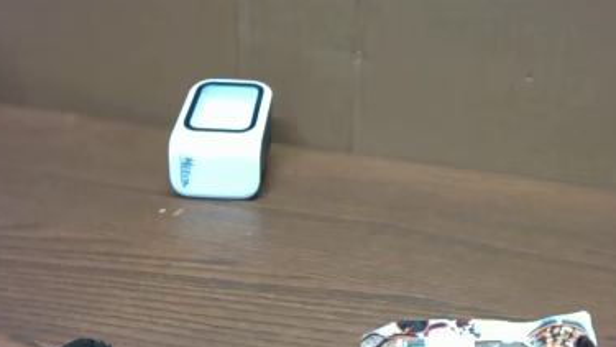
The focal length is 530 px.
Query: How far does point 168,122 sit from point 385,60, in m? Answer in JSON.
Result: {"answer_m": 0.312}
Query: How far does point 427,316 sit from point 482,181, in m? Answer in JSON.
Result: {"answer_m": 0.241}
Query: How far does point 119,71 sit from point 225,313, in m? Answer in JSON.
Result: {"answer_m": 0.460}
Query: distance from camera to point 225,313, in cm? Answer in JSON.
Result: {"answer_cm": 38.7}
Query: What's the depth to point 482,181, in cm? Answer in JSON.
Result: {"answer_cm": 57.3}
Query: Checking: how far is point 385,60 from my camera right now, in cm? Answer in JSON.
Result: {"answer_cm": 59.5}
